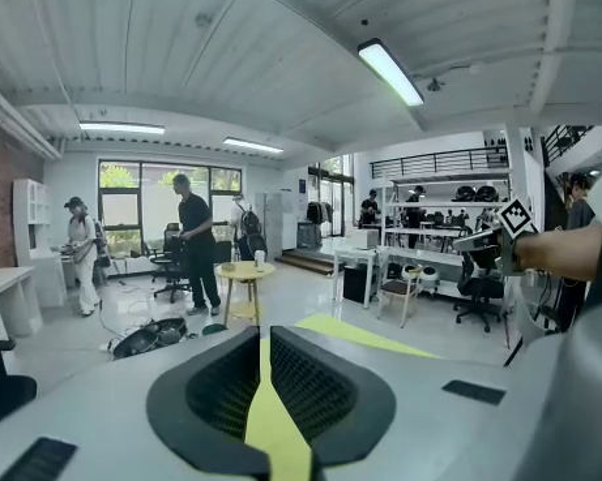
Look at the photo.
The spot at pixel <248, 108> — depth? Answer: Close to 356.4cm.
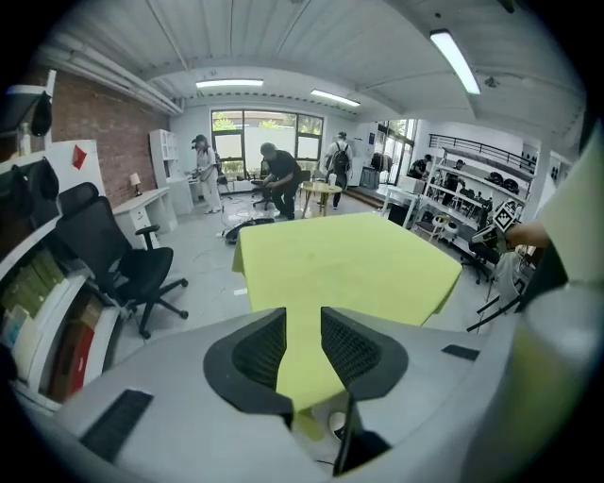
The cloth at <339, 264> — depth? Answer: Close to 55.5cm.
